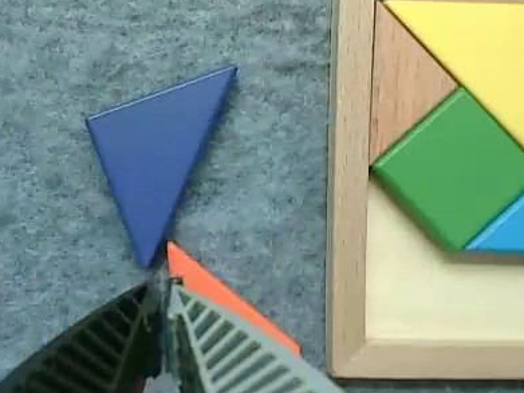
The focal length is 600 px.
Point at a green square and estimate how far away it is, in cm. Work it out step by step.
Pixel: (457, 169)
Endpoints: (409, 212), (502, 127)
Size in pixels = √((502 − 409)² + (212 − 127)²) = 126 px
Physical size ≈ 3.6 cm
Distance = focal length × physical size / size in pixels = 600 × 3.6 / 126 = 17.1 cm
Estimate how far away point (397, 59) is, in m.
0.175
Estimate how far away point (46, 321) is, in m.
0.182
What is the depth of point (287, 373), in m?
0.095
